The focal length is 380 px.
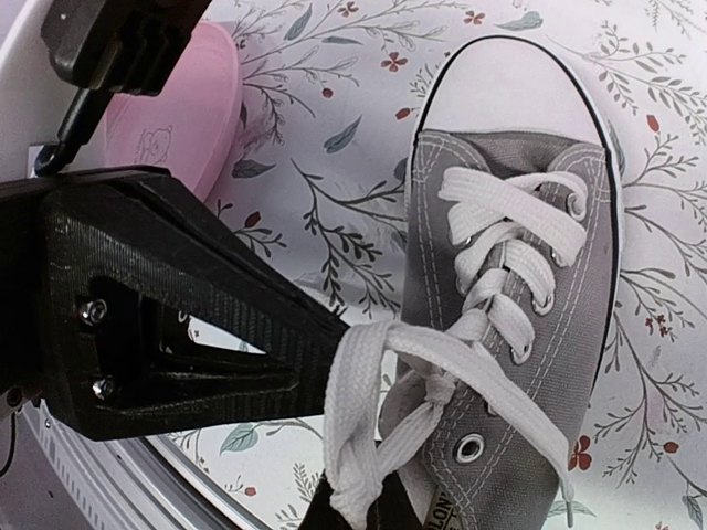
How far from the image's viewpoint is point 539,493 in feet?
0.315

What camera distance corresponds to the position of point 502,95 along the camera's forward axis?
12.0 cm

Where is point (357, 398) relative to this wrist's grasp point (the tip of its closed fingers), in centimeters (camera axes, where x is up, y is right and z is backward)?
(2.5, -0.1, 2.1)

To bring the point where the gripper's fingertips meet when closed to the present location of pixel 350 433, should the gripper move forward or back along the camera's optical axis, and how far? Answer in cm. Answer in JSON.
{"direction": "back", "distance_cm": 2.2}

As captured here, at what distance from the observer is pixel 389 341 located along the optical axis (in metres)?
0.078

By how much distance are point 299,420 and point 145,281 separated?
134 millimetres

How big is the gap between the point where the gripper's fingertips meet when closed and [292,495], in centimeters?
11.1

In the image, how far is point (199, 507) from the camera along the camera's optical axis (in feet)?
0.642

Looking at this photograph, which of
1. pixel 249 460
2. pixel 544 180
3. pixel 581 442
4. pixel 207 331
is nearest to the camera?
pixel 544 180

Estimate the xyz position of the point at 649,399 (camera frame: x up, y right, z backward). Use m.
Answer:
(-0.058, 0.126, -0.120)

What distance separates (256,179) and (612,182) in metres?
0.180

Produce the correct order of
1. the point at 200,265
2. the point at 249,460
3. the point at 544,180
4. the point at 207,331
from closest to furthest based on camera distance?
the point at 200,265 < the point at 544,180 < the point at 249,460 < the point at 207,331

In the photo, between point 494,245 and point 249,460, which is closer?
point 494,245

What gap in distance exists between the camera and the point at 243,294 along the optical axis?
0.073 metres

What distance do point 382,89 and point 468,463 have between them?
17.9 cm

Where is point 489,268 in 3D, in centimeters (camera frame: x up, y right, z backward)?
(-0.2, 3.9, -10.4)

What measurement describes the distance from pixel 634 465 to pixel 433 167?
0.155 m

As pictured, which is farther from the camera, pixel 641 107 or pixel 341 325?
pixel 641 107

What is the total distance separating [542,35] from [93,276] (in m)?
0.220

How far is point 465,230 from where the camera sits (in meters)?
0.109

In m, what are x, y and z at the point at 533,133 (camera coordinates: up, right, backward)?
(0.044, 0.061, -0.114)

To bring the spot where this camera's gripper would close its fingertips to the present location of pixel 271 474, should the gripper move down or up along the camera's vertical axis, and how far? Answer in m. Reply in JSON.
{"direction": "down", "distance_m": 0.062}

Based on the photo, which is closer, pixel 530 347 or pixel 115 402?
pixel 115 402

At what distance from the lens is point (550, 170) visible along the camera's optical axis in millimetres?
107

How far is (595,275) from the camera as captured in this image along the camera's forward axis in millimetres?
107

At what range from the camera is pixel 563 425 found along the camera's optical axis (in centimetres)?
9.9

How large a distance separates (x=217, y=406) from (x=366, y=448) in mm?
36
